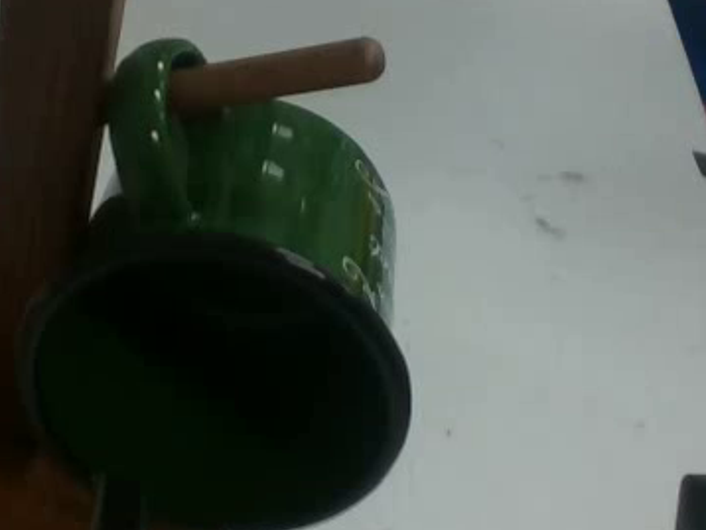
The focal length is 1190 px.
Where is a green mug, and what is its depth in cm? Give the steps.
Pixel: (223, 353)
Endpoints: (163, 521), (311, 113)
Size in pixels = sqrt((311 - 163)^2 + (521 - 113)^2) = 434 px
True size ≈ 10.8 cm
Depth = focal length * true size / size in pixels = 1190 * 10.8 / 434 = 29.6 cm
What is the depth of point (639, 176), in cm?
53.3
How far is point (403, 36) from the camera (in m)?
0.57
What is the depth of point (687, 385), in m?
0.45
